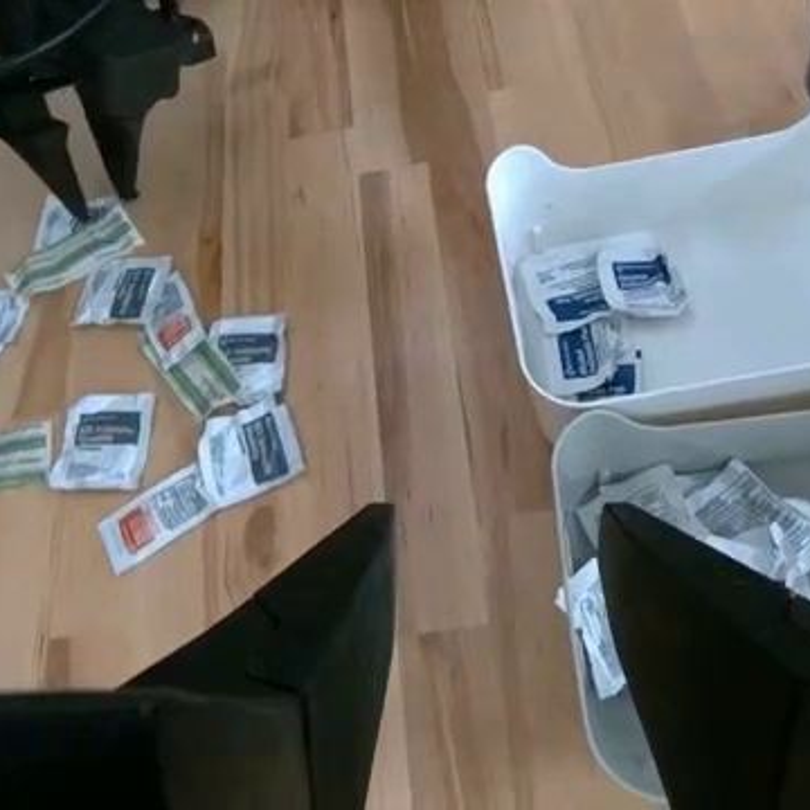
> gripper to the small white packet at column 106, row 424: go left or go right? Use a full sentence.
To center on the small white packet at column 106, row 424, the arm must translate left.
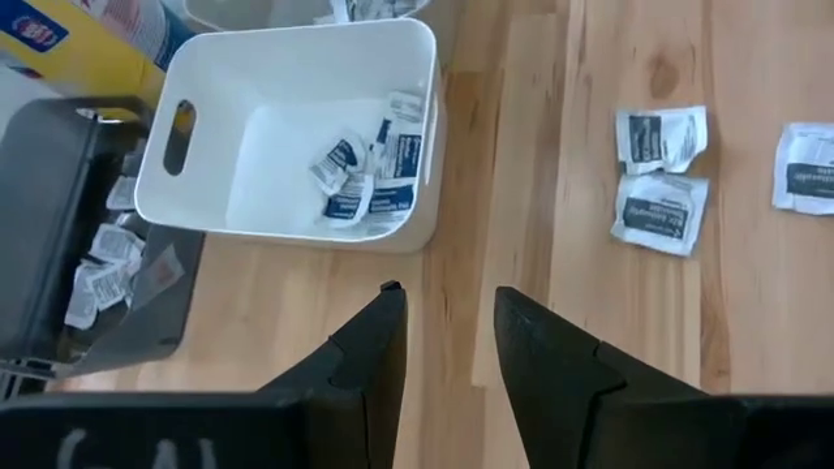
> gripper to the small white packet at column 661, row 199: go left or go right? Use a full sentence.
To center on the small white packet at column 661, row 199, the arm must translate right.
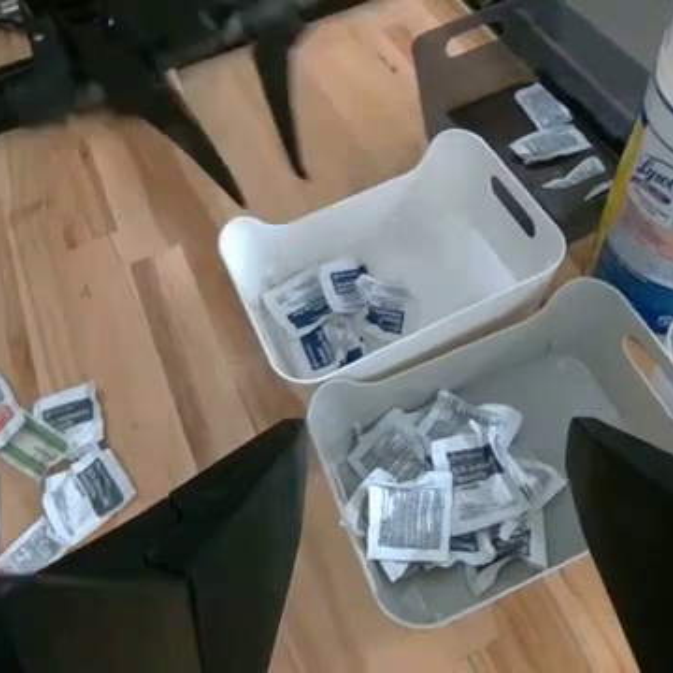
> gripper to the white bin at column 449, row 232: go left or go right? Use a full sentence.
To center on the white bin at column 449, row 232, the arm must translate right.
